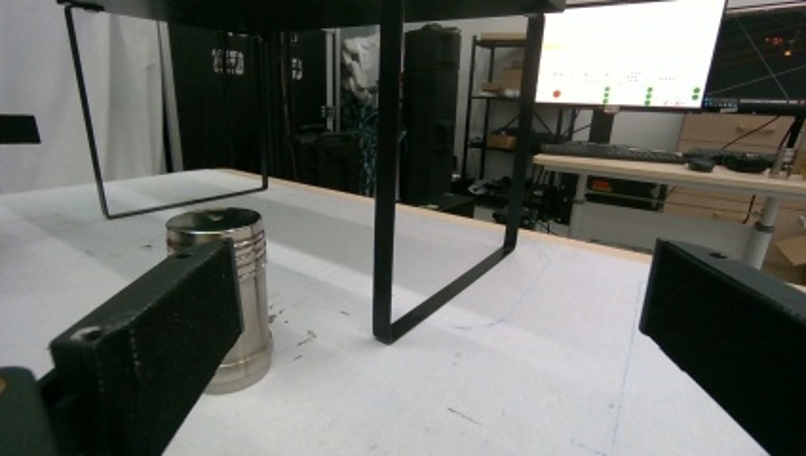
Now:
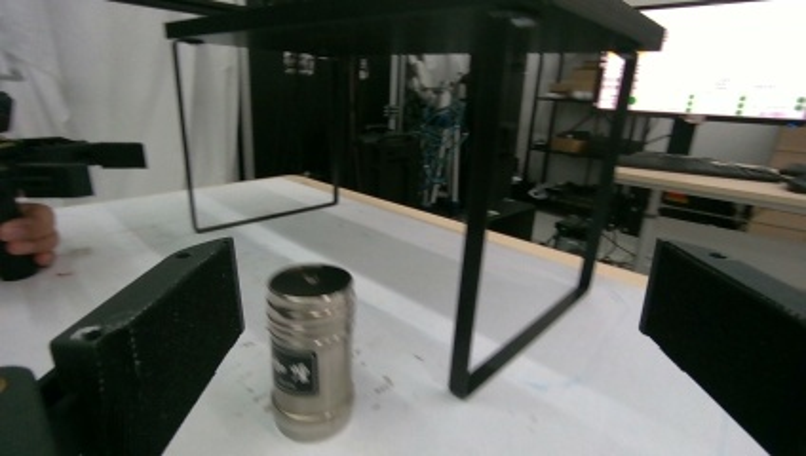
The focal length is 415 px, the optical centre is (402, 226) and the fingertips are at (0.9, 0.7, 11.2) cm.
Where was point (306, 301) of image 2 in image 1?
[208, 233]
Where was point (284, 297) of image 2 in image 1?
[183, 232]
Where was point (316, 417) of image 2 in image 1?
[229, 365]
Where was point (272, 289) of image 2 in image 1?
[171, 226]
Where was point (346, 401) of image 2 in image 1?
[263, 350]
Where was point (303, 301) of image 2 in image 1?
[205, 233]
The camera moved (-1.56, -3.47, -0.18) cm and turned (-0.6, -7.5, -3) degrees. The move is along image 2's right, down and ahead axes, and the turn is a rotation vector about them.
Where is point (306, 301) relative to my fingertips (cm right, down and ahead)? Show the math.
Match in image 1: (208, 233)
Lens distortion: small
Corrected for the turn = (208, 233) rotated by (0.6, 7.5, 3) degrees = (271, 220)
Disparity in y = 220 − 301 = -81 px
Pixels from centre = 220 − 226 = -6 px
Depth = (focal length × move down − pixels from centre × move ahead) / disparity = (415 × (-3.47) − (-6) × (-0.18)) / (-81) = (-1440.05 − 1.08) / (-81) = -1441.13 / (-81) = 17.8 cm
Right of the camera = (x − centre x) × depth / focal length = (306 − 402) × 17.8 / 415 = -4.1 cm
Down from the camera = (y − centre y) × depth / focal length = (301 − 226) × 17.8 / 415 = 3.2 cm
From the fingertips = (right, down, depth) − fingertips = (-4.1, 3.2, 17.8) − (0.9, 0.7, 11.2) = (-5.0, 2.5, 6.6) cm
Would closing now pinch that exact spot? no
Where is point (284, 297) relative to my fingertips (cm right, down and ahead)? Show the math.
Match in image 1: (183, 232)
Lens distortion: small
Corrected for the turn = (183, 232) rotated by (0.6, 7.5, 3) degrees = (248, 218)
Disparity in y = 218 − 297 = -79 px
Pixels from centre = 218 − 226 = -8 px
Depth = (focal length × move down − pixels from centre × move ahead) / disparity = (415 × (-3.47) − (-8) × (-0.18)) / (-79) = (-1440.05 − 1.44) / (-79) = -1441.49 / (-79) = 18.2 cm
Right of the camera = (x − centre x) × depth / focal length = (284 − 402) × 18.2 / 415 = -5.2 cm
Down from the camera = (y − centre y) × depth / focal length = (297 − 226) × 18.2 / 415 = 3.1 cm
From the fingertips = (right, down, depth) − fingertips = (-5.2, 3.1, 18.2) − (0.9, 0.7, 11.2) = (-6.1, 2.4, 7.0) cm
Would closing now pinch that exact spot? no
